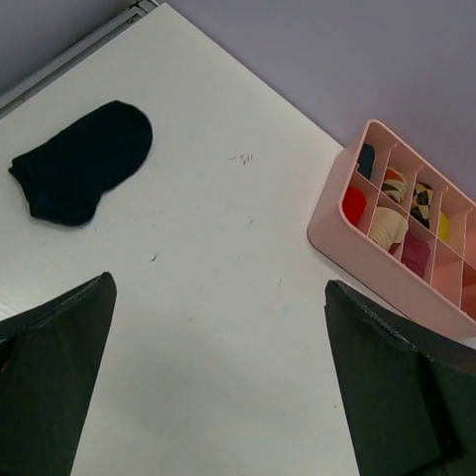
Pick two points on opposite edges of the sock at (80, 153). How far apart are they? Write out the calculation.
True size ≈ 8.4 cm
Opposite edges: (66, 129), (104, 191)
Size in the image = √((104 - 66)² + (191 - 129)²) = 73 px
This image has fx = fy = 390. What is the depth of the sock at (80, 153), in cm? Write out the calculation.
Depth = focal length · true size / size in the image = 390 · 8.4 / 73 = 44.9 cm
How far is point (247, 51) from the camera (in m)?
0.636
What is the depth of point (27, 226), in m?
0.385
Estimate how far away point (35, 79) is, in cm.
45.8
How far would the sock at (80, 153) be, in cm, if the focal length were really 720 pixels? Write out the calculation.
Depth = focal length · true size / size in the image = 720 · 8.4 / 73 = 82.8 cm
